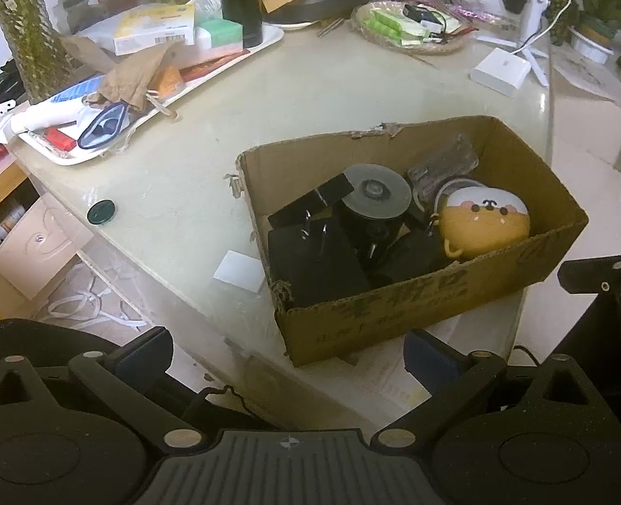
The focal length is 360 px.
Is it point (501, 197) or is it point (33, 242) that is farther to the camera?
point (33, 242)

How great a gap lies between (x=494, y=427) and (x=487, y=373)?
0.028m

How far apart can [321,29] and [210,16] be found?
21.1cm

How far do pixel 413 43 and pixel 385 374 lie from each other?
528 millimetres

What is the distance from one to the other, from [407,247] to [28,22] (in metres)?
0.549

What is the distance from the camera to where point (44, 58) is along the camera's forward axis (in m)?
0.356

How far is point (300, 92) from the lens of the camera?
43.8 centimetres

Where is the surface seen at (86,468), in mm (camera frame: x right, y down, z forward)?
(-38, 38, 45)

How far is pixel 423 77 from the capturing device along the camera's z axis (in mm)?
476

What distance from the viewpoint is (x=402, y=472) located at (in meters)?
0.052

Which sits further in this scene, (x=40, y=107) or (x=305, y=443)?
(x=40, y=107)

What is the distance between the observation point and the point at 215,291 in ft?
0.877

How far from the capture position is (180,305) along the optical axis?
0.896ft

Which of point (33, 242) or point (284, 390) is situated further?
point (33, 242)

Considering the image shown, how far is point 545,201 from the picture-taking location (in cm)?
24.5

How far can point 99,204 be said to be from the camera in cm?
31.3

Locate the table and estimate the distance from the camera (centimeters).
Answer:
[331,84], 45.3 centimeters

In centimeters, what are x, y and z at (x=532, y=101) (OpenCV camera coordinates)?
(36.1, -23.9, 46.4)

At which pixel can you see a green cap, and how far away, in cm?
(100, 211), 30.8 cm

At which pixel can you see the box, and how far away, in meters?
[413, 313], 0.216 meters
